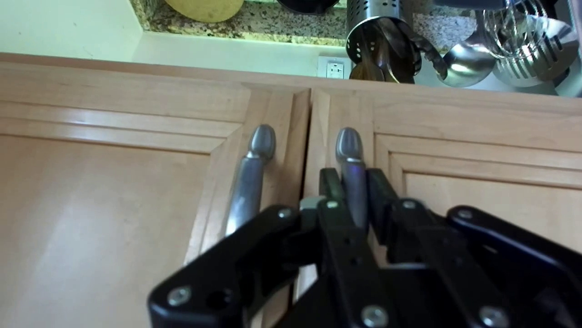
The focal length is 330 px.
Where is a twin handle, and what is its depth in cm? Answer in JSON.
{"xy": [250, 180], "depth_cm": 16.2}
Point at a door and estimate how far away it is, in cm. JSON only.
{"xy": [523, 209], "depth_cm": 19.1}
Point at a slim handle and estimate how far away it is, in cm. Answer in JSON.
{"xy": [354, 177], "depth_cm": 16.5}
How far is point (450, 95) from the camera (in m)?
0.228
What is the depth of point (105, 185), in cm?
20.0
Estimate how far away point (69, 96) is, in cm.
21.9
